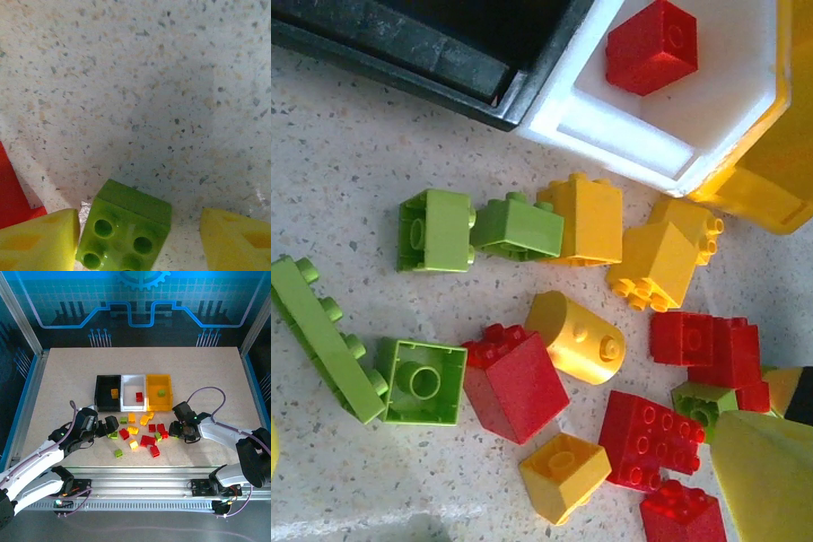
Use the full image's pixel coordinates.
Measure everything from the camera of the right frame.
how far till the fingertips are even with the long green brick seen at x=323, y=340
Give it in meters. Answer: 0.052 meters
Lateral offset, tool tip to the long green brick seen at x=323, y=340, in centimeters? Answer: 5.7 centimeters left
